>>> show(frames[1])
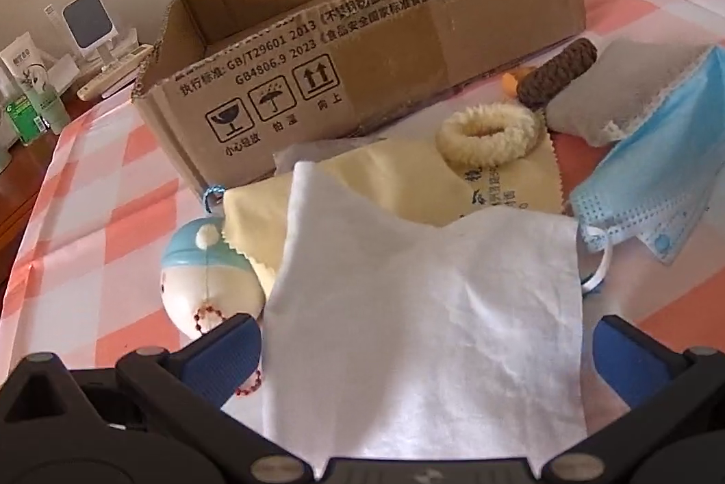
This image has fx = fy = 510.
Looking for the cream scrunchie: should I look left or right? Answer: Right.
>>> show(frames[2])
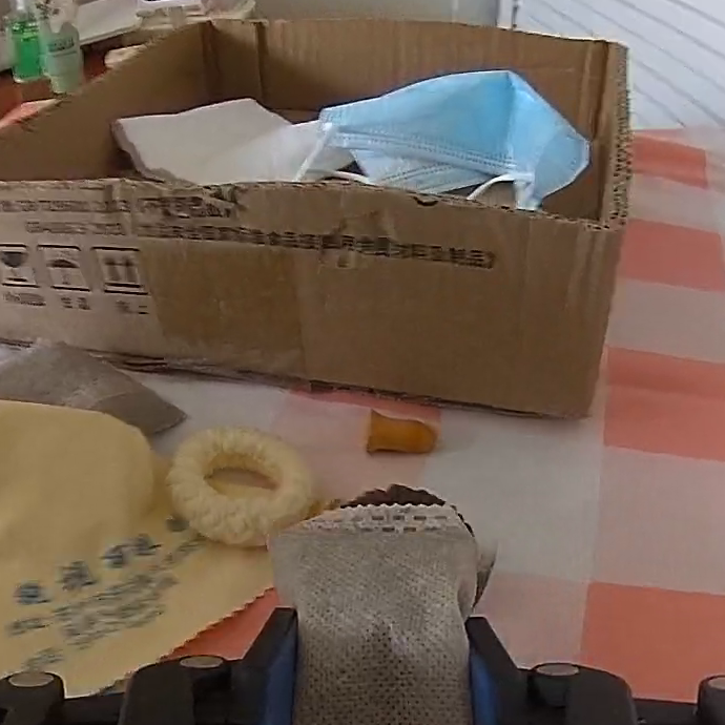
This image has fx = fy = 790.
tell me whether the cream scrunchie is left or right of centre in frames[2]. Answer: Left.
